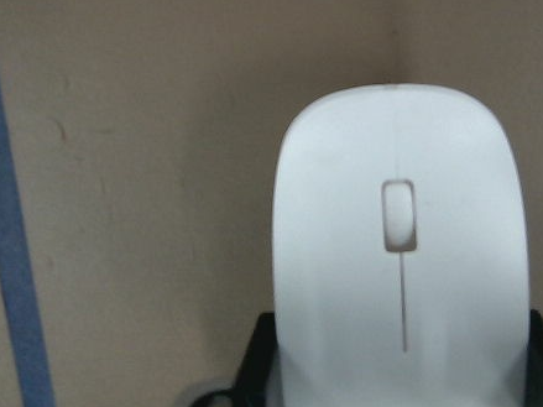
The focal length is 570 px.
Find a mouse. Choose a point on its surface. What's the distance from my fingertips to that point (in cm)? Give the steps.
Where the fingertips would meet: pixel (397, 341), depth ≈ 16.0 cm
Mouse: pixel (400, 259), depth ≈ 13.2 cm
Ahead = object depth − fingertip depth = 13.2 − 16.0 = -2.8 cm
Right of the fingertips ≈ -0.2 cm
Down from the fingertips ≈ -2.9 cm
Distance = √(ahead² + right² + down²) = √((-2.8)² + (-0.2)² + (-2.9)²) = 4.0 cm
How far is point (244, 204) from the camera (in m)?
0.168
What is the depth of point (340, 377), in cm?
13.2
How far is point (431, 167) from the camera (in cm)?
13.3
